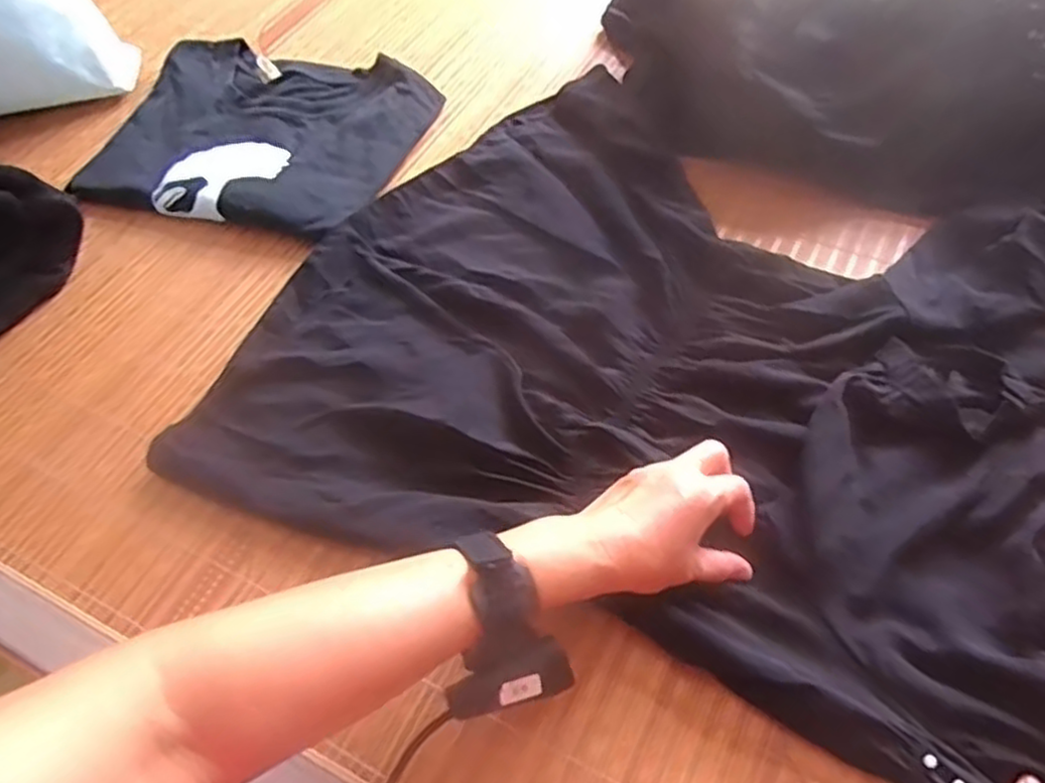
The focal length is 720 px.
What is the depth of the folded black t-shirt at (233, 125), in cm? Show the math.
Endpoints: (67, 190), (442, 96)
Physical size ~ 39.4 cm
Size in the image = sqrt((442 - 67)**2 + (190 - 96)**2) = 387 px
Distance = focal length * physical size / size in the image = 720 * 39.4 / 387 = 73.3 cm
